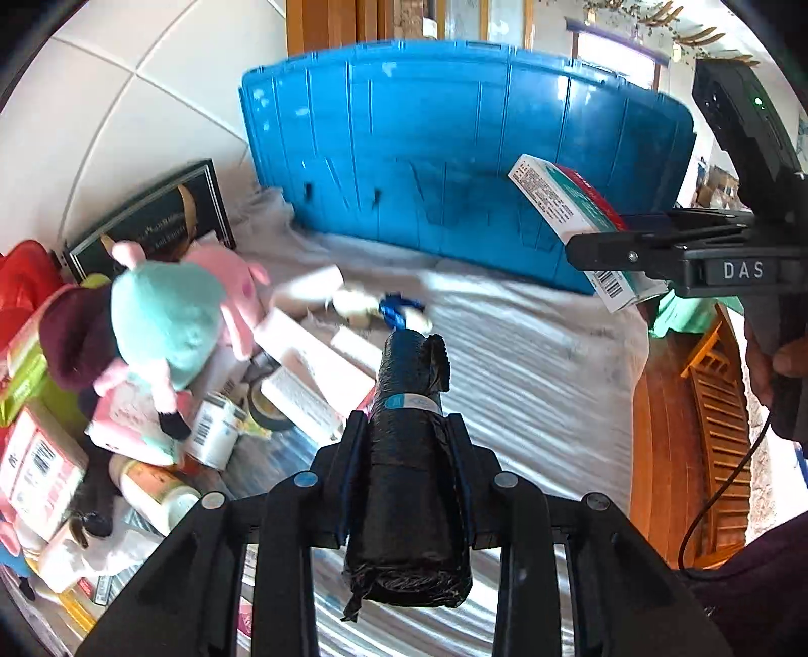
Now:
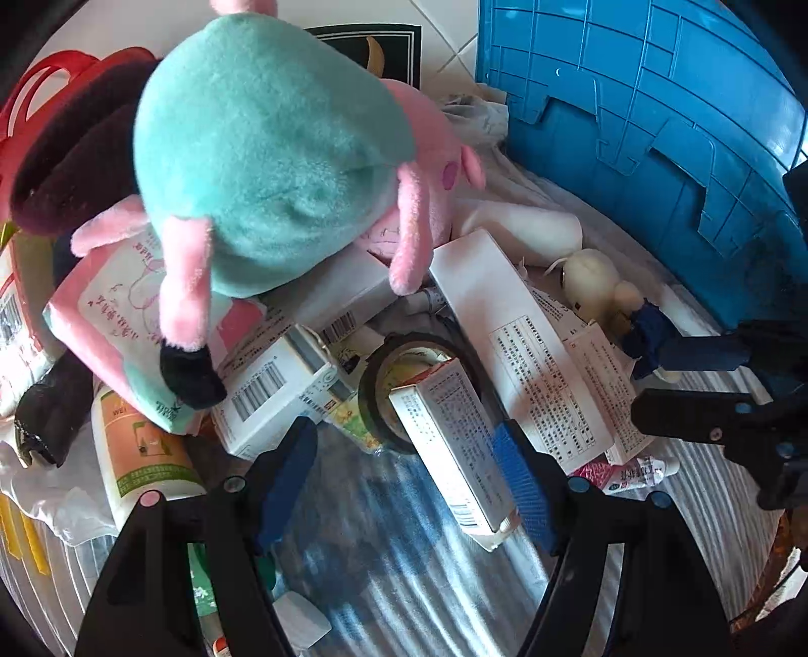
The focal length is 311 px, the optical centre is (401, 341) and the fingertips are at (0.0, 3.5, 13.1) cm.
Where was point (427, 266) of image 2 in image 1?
[253, 342]
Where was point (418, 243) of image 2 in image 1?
[241, 336]
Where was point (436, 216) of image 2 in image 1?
[247, 315]
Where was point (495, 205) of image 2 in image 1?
[283, 285]
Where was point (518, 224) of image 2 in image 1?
[298, 291]
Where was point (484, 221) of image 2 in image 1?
[279, 299]
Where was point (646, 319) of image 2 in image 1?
[386, 308]
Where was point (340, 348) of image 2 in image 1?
[233, 398]
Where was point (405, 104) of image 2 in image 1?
[212, 266]
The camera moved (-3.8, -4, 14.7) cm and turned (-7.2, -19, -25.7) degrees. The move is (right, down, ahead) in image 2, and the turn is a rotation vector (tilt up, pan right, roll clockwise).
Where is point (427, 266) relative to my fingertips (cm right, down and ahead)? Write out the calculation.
Same point in image 1: (253, 342)
Lens distortion: too large to triangulate
Depth ≈ 12.1 cm
Right of the camera = (x - centre x) · depth / focal length = (427 - 401) · 12.1 / 311 = 1.0 cm
Down from the camera = (y - centre y) · depth / focal length = (266 - 341) · 12.1 / 311 = -2.9 cm
From the fingertips = (right, down, depth) - fingertips = (1.0, -2.9, 12.1) - (0.0, 3.5, 13.1) = (1.0, -6.4, -1.0) cm
Would the fingertips close on that exact spot? no
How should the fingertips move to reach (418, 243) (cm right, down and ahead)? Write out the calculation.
Same point in image 1: (241, 336)
Lens distortion: too large to triangulate
Depth ≈ 11.2 cm
Right of the camera = (x - centre x) · depth / focal length = (418 - 401) · 11.2 / 311 = 0.6 cm
Down from the camera = (y - centre y) · depth / focal length = (243 - 341) · 11.2 / 311 = -3.5 cm
From the fingertips = (right, down, depth) - fingertips = (0.6, -3.5, 11.2) - (0.0, 3.5, 13.1) = (0.6, -7.0, -1.9) cm
Would the fingertips close on that exact spot? no
